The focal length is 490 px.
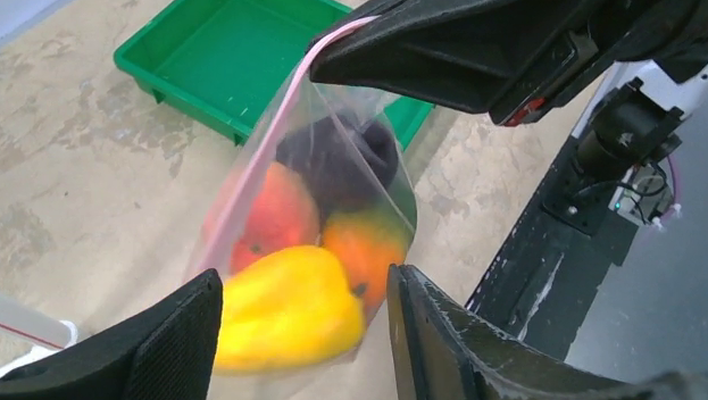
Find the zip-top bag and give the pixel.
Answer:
(332, 182)

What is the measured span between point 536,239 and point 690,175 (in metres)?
0.241

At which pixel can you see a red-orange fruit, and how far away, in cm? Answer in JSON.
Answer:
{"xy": [272, 219], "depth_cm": 29.9}

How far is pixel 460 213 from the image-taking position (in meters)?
0.594

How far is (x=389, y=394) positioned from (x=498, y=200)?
26.6 centimetres

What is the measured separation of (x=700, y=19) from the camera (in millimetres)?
192

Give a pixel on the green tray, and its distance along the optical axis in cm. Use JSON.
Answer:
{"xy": [173, 8], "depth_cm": 62.7}

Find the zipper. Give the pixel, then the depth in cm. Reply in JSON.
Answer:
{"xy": [285, 106], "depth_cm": 18.7}

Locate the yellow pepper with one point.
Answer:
[286,307]

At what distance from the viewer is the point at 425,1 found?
0.559ft

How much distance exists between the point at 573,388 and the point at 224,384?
18.73 inches

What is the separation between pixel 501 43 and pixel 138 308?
46.2cm

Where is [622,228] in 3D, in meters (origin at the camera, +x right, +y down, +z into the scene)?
(0.322, 0.035, 0.595)

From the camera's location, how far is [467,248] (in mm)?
574

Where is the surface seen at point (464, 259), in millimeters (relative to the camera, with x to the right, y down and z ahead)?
(126, 68, 568)

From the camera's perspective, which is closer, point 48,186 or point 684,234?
point 48,186

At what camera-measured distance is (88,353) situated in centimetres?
7.8

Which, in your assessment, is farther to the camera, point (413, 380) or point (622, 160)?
point (622, 160)

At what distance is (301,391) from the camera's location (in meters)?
0.488

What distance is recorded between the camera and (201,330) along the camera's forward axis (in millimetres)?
117

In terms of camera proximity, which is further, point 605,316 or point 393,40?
point 605,316

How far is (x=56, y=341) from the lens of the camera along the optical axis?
420 millimetres
